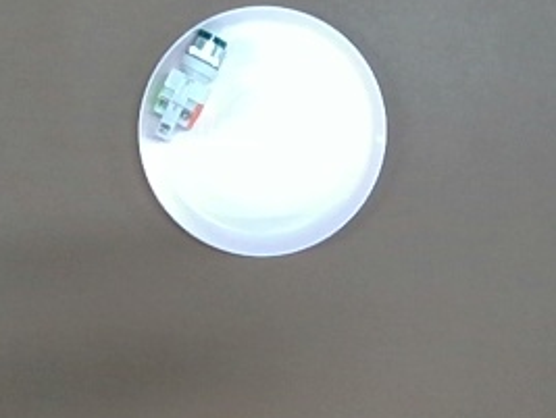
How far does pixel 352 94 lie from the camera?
0.62m

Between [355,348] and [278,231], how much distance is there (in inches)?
4.44

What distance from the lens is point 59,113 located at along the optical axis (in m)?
0.62

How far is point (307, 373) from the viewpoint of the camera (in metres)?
0.64

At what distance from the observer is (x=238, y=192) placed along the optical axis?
0.62 meters

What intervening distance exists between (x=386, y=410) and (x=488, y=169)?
0.21m

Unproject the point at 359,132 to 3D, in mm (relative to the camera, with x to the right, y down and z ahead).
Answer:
(61, -57, 619)

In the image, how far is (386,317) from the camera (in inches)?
25.13

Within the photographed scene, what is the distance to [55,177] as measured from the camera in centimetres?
62.4

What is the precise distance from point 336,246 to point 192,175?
12.4 centimetres

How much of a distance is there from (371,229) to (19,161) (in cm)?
27.9

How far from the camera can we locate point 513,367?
2.112 ft

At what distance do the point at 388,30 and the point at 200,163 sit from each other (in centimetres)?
17.2

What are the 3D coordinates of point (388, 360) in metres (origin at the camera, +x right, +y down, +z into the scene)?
(0.087, 0.122, 0.642)

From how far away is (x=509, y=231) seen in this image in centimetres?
63.3

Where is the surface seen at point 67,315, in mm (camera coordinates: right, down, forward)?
(-169, 85, 635)

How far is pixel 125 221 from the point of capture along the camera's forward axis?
0.63m

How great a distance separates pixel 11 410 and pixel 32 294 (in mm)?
101
